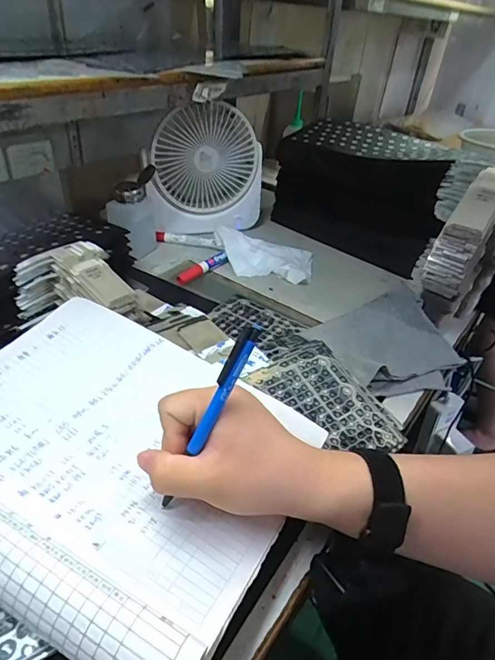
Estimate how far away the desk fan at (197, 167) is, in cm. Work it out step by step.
Edges: (204, 103), (204, 233)
Real size across the line of sight ~ 20.7 cm
Size in the image = 233 - 103 = 130 px
Focal length ~ 420 px
Depth = focal length * real size / size in the image = 420 * 20.7 / 130 = 66.9 cm
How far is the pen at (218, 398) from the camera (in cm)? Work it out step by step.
Edges: (254, 325), (189, 456)
Real size across the line of sight ~ 9.2 cm
Size in the image = sqrt((254 - 189)**2 + (456 - 325)**2) = 146 px
Depth = focal length * real size / size in the image = 420 * 9.2 / 146 = 26.5 cm
